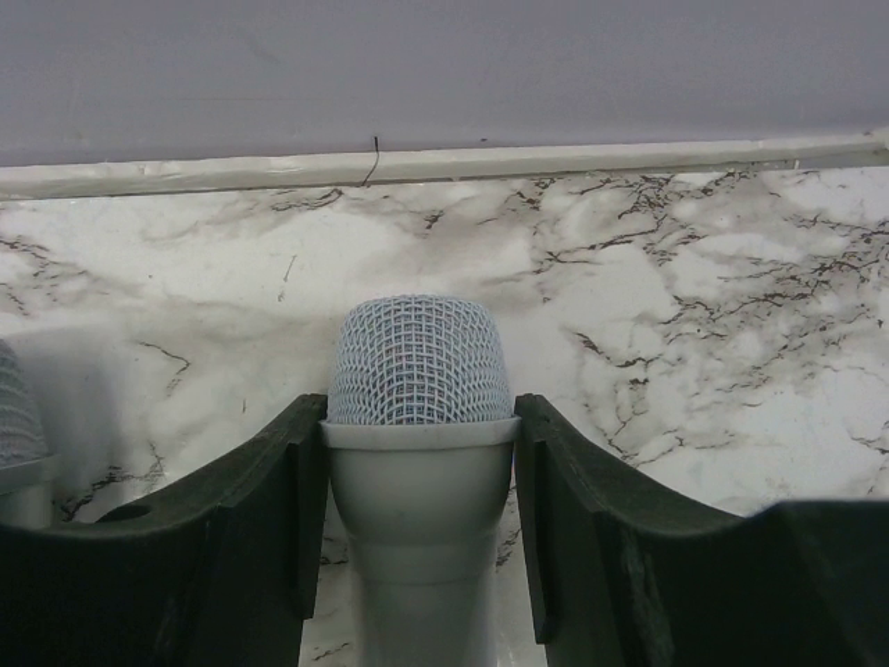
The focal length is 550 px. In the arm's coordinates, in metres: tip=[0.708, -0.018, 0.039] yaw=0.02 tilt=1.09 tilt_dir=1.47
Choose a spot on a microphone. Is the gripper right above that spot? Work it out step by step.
Microphone: pixel (29, 466)
Going straight down, the gripper lands at: (425, 408)
Error right in the image ≈ -0.083 m
Error up in the image ≈ -0.013 m
Image right, in the arm's axes = (cos(yaw), sin(yaw)) = (cos(0.02), sin(0.02)) = (1.000, 0.020)
Image up, in the arm's axes = (-sin(yaw), cos(yaw)) = (-0.020, 1.000)
Move = error right · image right + error up · image up = -0.083 · (1.000, 0.020) + (-0.013) · (-0.020, 1.000) = (-0.083, -0.015) m
New position = tip + move = (0.708, -0.018) + (-0.083, -0.015) = (0.625, -0.033) m
Distance to move = √((-0.083)² + (-0.015)²) = 0.084 m
Lined up (within 0.02 m)? 0.084 ≥ 0.02, so no
